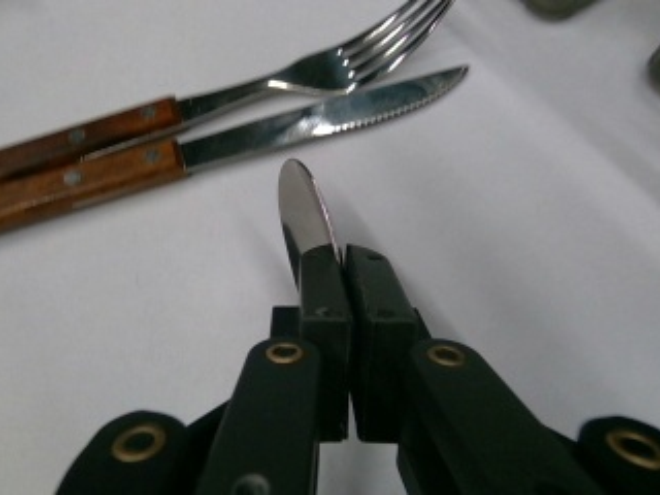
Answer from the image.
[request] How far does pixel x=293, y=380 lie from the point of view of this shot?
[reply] 6 cm.
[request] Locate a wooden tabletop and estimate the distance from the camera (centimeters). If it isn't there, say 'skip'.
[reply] skip
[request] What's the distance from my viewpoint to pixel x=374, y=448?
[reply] 11 cm.
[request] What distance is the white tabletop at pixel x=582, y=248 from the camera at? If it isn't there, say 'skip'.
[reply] 14 cm.
